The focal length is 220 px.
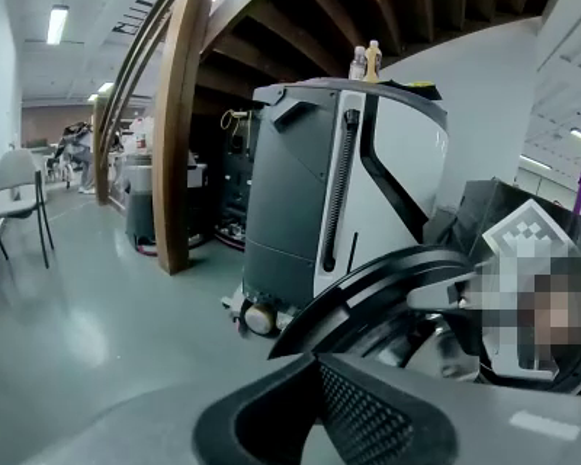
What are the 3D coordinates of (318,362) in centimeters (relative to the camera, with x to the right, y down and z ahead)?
(1.3, 6.3, 9.4)

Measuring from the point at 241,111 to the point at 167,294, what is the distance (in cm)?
129.1

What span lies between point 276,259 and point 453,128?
5.570ft

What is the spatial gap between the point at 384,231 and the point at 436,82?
1.623 metres

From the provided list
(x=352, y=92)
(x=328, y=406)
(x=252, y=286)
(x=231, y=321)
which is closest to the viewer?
(x=328, y=406)

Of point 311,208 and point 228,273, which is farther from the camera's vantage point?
point 228,273

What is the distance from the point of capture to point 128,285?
1151 mm

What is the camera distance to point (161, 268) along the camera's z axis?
132.2cm

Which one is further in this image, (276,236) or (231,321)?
(231,321)

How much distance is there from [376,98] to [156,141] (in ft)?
3.524

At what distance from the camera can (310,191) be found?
69.8 cm

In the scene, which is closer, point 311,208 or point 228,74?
point 311,208

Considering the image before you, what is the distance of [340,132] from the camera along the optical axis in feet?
2.032

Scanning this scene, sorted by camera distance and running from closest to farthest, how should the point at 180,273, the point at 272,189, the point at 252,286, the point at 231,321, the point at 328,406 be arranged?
the point at 328,406 → the point at 272,189 → the point at 252,286 → the point at 231,321 → the point at 180,273

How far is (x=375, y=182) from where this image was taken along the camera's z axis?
621 millimetres

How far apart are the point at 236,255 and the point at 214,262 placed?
0.182 meters

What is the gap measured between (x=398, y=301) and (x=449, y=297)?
82 millimetres

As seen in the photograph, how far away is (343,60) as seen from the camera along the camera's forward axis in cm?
147.2

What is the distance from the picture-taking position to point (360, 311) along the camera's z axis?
0.873ft

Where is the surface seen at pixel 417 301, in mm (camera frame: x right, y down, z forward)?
(148, 80, 223)

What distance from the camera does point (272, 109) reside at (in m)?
0.692

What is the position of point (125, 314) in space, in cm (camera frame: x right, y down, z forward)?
(-85.7, 40.3, 95.6)

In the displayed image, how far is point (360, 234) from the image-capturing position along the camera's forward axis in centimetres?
67.1
